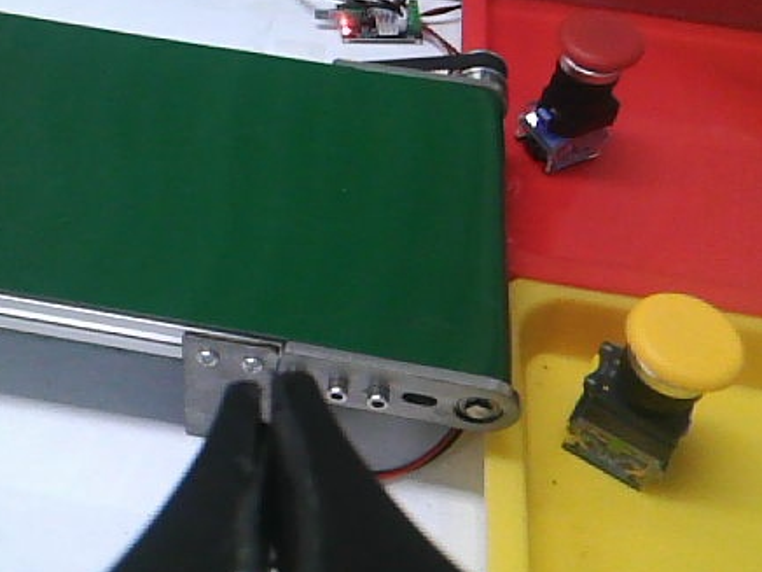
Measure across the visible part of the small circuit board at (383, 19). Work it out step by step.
True span ≈ 6.0 cm
Endpoints: (318, 19), (420, 19)
Span in the image = 420 - 318 = 102 px
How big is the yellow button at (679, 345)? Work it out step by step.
True span ≈ 3.6 cm
Endpoints: (630, 345), (741, 345)
Span in the image = 741 - 630 = 111 px
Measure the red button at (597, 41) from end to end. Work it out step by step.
True span ≈ 3.6 cm
Endpoints: (561, 41), (644, 41)
Span in the image = 644 - 561 = 83 px
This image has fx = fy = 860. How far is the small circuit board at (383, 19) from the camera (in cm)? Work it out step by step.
Depth = focal length * true span / span in the image = 860 * 6.0 / 102 = 50.6 cm
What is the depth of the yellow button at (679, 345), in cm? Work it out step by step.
Depth = focal length * true span / span in the image = 860 * 3.6 / 111 = 27.9 cm
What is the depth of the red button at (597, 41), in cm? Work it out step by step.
Depth = focal length * true span / span in the image = 860 * 3.6 / 83 = 37.3 cm
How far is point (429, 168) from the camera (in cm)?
34.6
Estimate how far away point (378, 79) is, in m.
0.379
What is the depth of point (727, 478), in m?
0.339
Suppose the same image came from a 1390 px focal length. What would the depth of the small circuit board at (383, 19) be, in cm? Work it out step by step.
Depth = focal length * true span / span in the image = 1390 * 6.0 / 102 = 81.8 cm
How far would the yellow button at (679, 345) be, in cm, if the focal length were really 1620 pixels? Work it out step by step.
Depth = focal length * true span / span in the image = 1620 * 3.6 / 111 = 52.5 cm
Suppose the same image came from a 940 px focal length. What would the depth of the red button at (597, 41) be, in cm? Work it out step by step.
Depth = focal length * true span / span in the image = 940 * 3.6 / 83 = 40.8 cm
